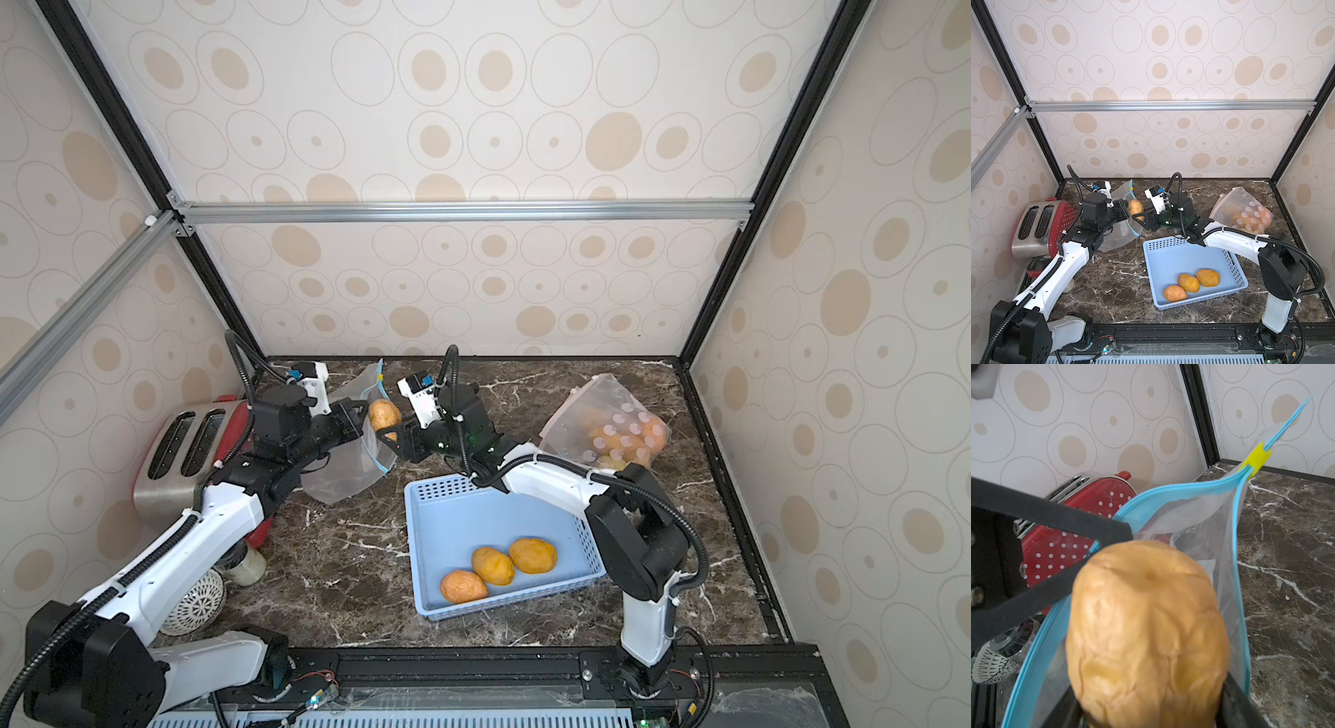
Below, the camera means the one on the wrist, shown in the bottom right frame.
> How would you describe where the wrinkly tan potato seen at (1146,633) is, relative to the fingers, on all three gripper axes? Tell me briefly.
Roughly 0.002 m left, 0.043 m up and 0.017 m back.
